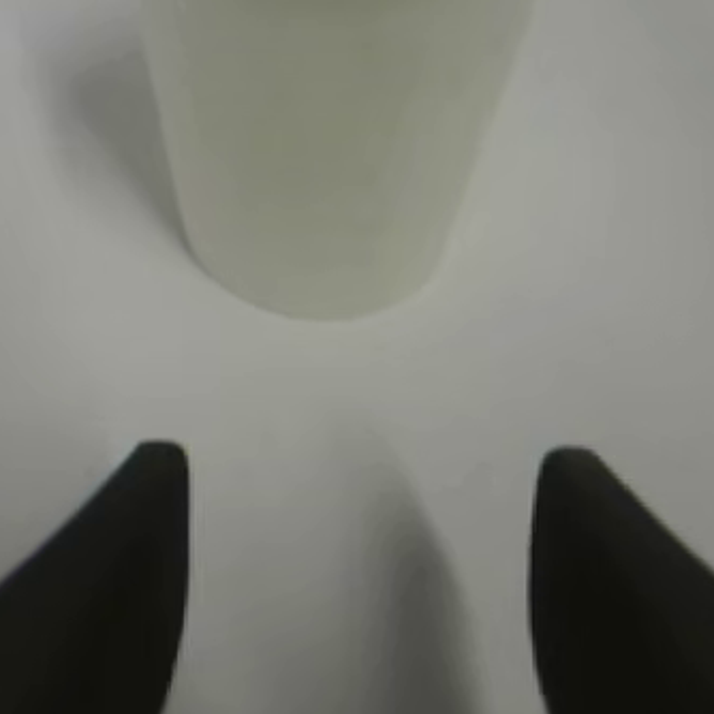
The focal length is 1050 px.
In the left-right direction, how far is the paper cup from the fingers?
0.003 m to the left
Quick check: fingertips to the paper cup, along the approach axis, how far?
a: 0.038 m
b: 0.065 m
a: 0.038 m
For alignment with the paper cup, how much vertical motion in the tool frame does the gripper need?
a: 0.032 m up
b: 0.032 m down
a: 0.032 m up
